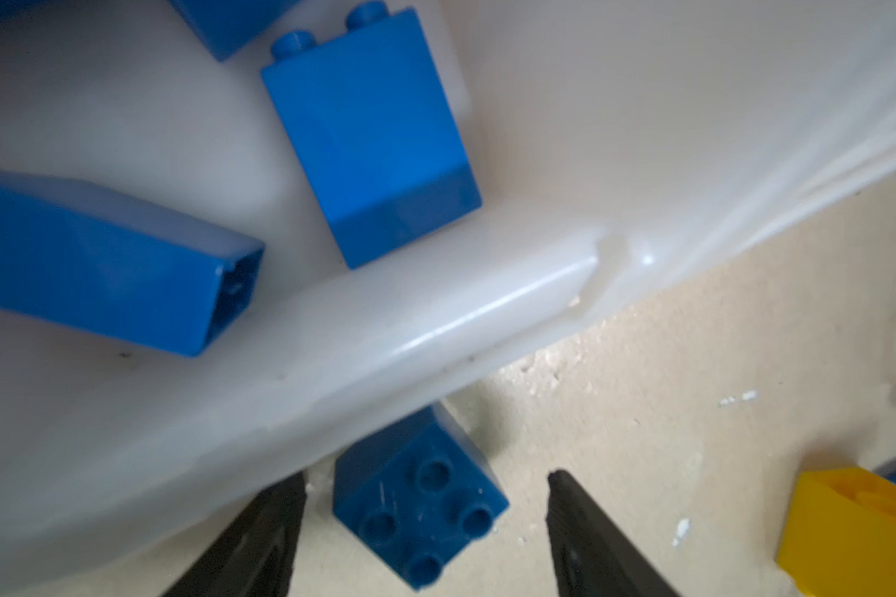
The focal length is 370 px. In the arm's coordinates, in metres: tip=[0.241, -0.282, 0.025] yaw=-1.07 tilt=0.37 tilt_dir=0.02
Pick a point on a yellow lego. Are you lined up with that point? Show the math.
Yellow lego: pixel (844, 524)
Where the gripper would land: (424, 495)
Gap right in the image ~ 0.146 m
Gap up in the image ~ -0.029 m
Image right, in the arm's axes = (cos(yaw), sin(yaw)) = (cos(-1.07), sin(-1.07)) = (0.480, -0.877)
Image up, in the arm's axes = (-sin(yaw), cos(yaw)) = (0.877, 0.480)
Move = gap right * image right + gap up * image up = 0.146 * (0.480, -0.877) + (-0.029) * (0.877, 0.480) = (0.045, -0.142) m
New position = tip + move = (0.241, -0.282) + (0.045, -0.142) = (0.286, -0.424) m
Distance to move = sqrt(0.045**2 + (-0.142)**2) = 0.149 m
Lined up (within 0.02 m)? 0.149 >= 0.02, so no
